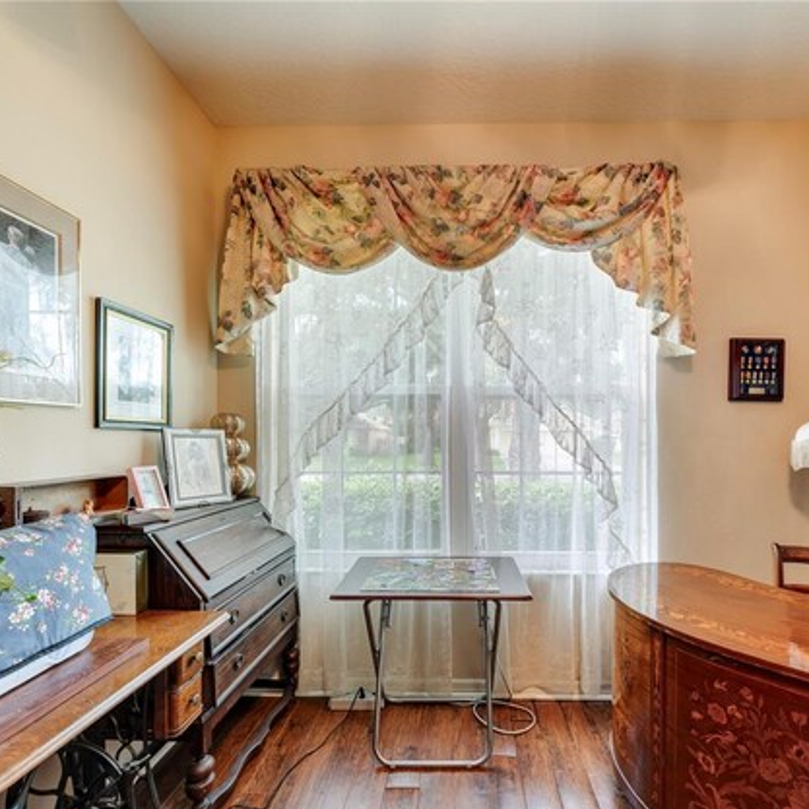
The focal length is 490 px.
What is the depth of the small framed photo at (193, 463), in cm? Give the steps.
Endpoints: (196, 428), (196, 506)
Real size ≈ 31.9 cm
Apparent size = 506 - 428 = 78 px
Distance = focal length * real size / apparent size = 490 * 31.9 / 78 = 200.4 cm
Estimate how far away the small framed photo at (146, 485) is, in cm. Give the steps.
Endpoints: (140, 465), (154, 511)
Real size ≈ 17.4 cm
Apparent size = sqrt((154 - 140)^2 + (511 - 465)^2) = 48 px
Distance = focal length * real size / apparent size = 490 * 17.4 / 48 = 177.6 cm
